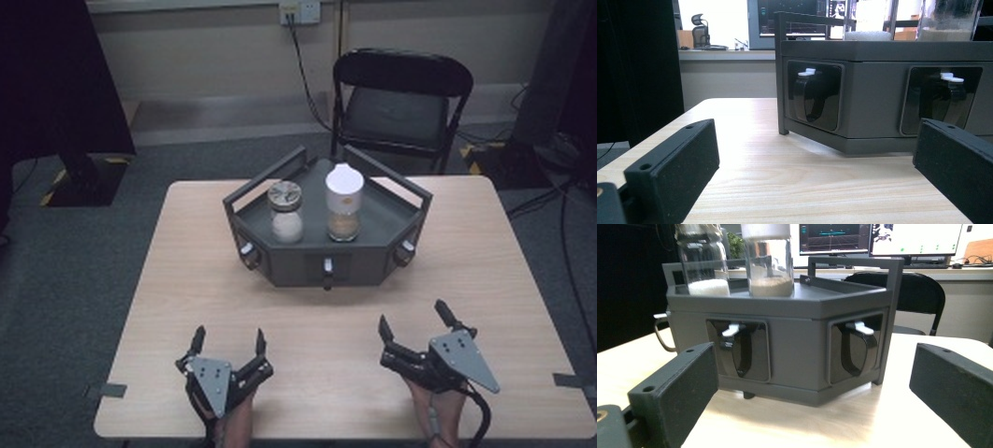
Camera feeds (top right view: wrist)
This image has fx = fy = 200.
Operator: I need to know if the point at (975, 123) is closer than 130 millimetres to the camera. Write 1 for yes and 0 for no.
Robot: 0
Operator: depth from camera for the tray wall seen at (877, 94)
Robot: ~230 millimetres
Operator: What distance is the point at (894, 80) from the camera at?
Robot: ~227 millimetres
